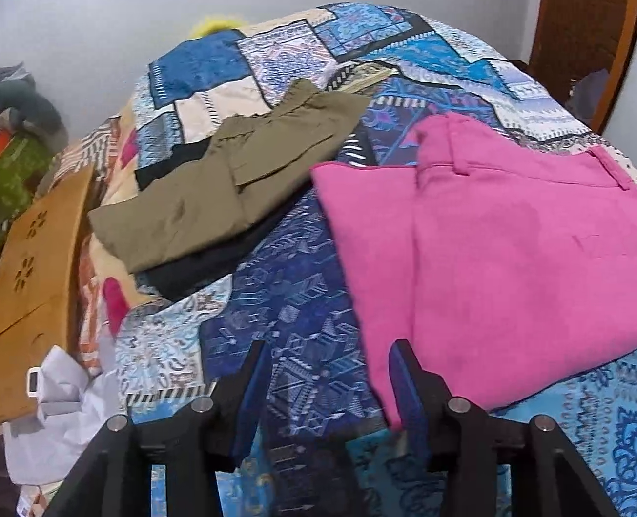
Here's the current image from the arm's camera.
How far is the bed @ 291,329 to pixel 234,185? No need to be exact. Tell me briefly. 21 cm
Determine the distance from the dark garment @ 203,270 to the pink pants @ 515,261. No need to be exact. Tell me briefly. Roughly 27 cm.
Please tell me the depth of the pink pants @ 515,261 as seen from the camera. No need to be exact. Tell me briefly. Somewhere near 12 cm.
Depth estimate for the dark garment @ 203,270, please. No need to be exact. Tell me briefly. Close to 29 cm.
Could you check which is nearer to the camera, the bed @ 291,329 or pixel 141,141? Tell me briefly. The bed @ 291,329 sits closer.
